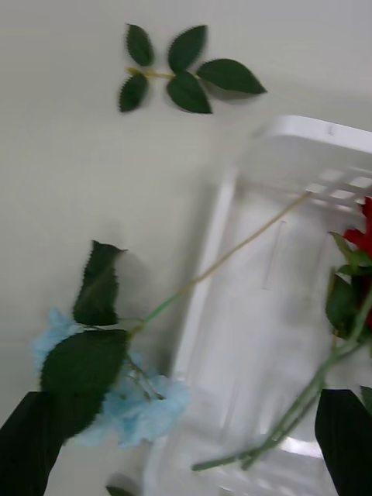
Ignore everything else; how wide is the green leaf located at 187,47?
That'd be about 3.1 centimeters.
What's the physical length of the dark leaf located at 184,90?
Roughly 4.7 centimeters at its longest.
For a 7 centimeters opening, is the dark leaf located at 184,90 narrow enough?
yep
